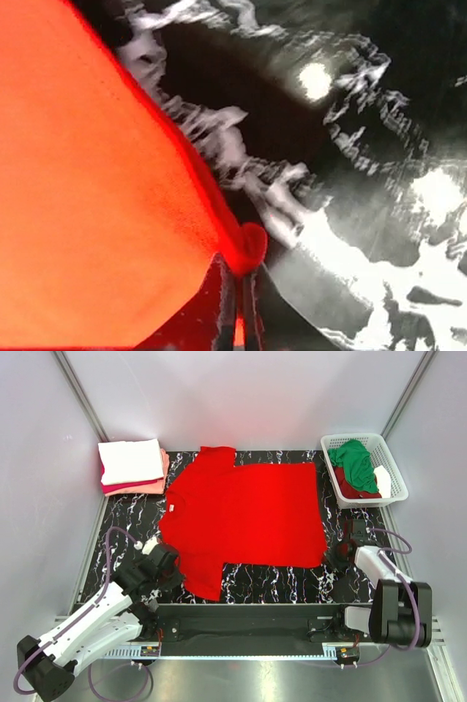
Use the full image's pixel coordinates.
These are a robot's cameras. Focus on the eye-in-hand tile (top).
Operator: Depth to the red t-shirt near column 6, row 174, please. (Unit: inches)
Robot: Estimated at 7.7 inches.
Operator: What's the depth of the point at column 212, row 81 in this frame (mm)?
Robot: Approximately 147 millimetres.
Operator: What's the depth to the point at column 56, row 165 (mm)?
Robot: Approximately 185 millimetres.
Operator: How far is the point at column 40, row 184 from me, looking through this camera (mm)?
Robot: That's 193 millimetres.
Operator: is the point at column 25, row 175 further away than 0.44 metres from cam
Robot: nope
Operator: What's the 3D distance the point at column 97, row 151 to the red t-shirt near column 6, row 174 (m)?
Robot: ~0.048 metres
